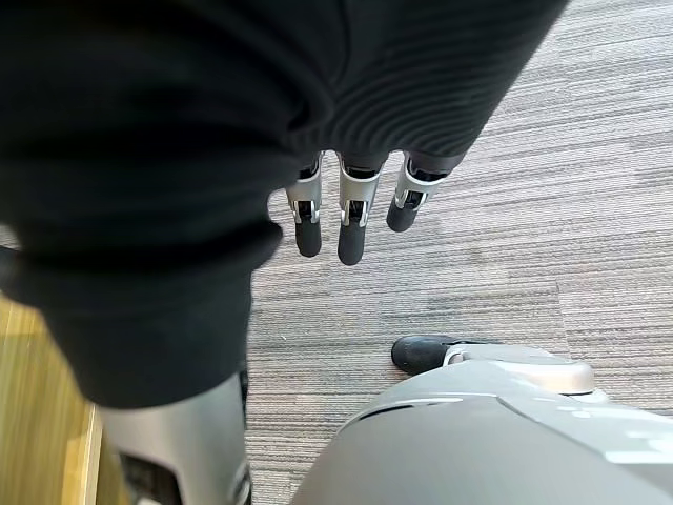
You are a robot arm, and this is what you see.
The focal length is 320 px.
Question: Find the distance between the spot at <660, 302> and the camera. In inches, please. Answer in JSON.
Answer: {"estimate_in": 17.8}

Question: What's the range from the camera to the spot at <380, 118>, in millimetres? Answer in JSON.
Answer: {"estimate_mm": 65}

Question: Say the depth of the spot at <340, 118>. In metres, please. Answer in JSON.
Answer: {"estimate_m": 0.062}

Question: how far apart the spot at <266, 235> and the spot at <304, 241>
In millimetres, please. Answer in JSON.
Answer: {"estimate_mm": 102}

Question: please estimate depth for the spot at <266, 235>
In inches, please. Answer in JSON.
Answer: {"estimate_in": 2.4}

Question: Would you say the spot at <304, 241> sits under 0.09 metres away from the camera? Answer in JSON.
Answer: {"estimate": false}

